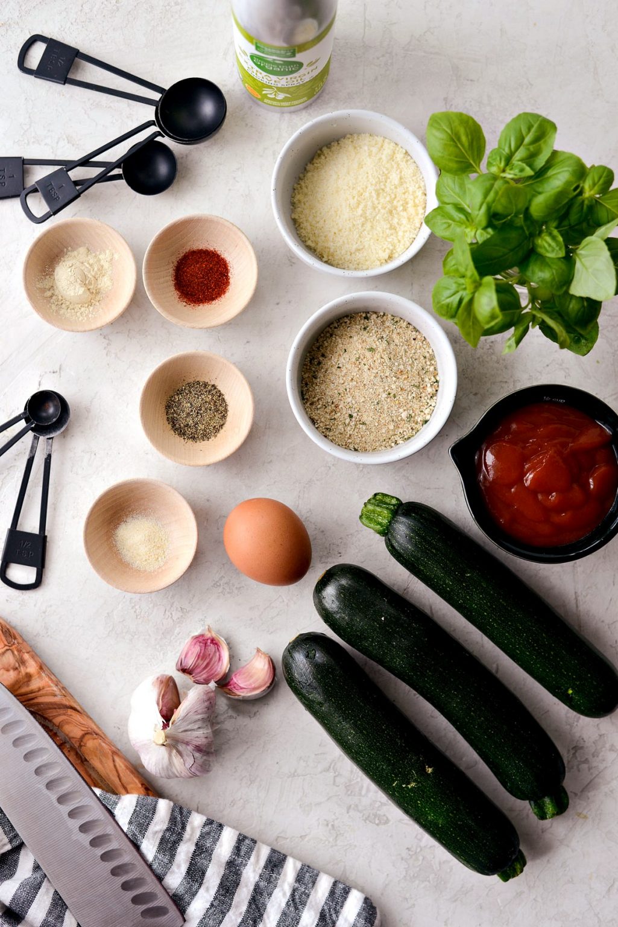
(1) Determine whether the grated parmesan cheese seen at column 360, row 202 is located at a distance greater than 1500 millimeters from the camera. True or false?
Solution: False.
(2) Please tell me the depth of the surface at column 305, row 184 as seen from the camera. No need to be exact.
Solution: 63 centimeters.
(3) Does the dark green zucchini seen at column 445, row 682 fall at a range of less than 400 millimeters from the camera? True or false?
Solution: False.
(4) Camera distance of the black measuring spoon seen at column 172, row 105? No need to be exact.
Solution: 64 centimeters.
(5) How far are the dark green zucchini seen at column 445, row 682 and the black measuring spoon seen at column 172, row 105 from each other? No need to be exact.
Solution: 40 centimeters.
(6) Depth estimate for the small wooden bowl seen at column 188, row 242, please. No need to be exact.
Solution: 65 centimeters.
